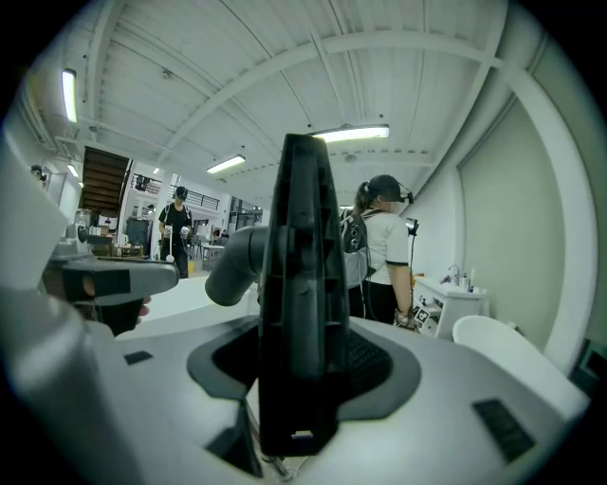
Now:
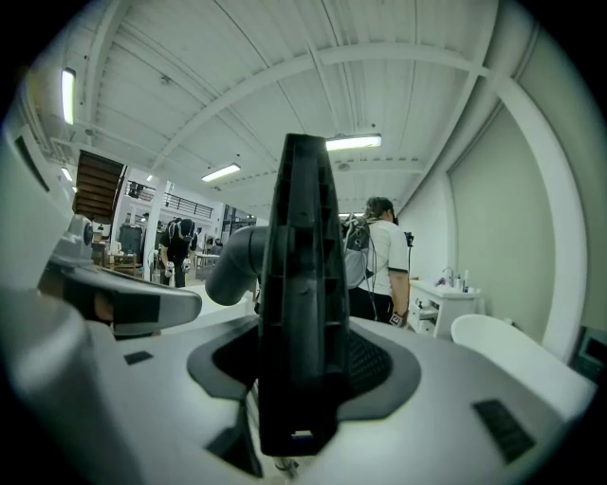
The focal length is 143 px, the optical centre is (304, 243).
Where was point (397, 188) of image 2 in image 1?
[406, 182]
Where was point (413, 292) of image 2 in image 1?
[417, 288]
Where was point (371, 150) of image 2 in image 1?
[378, 141]
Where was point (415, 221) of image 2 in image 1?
[423, 216]
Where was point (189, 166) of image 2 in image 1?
[194, 158]
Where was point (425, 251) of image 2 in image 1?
[432, 247]
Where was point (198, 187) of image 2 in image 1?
[204, 179]
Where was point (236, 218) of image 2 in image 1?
[243, 209]
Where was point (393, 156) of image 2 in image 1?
[401, 148]
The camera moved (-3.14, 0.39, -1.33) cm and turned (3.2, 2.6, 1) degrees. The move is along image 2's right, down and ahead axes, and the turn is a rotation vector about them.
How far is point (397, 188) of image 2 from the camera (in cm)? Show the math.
Same point in image 1: (406, 182)
Lens distortion: too large to triangulate
Depth ≈ 319.8 cm
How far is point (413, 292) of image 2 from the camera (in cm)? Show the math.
Same point in image 1: (417, 288)
Lens distortion: too large to triangulate
Depth ≈ 168.3 cm
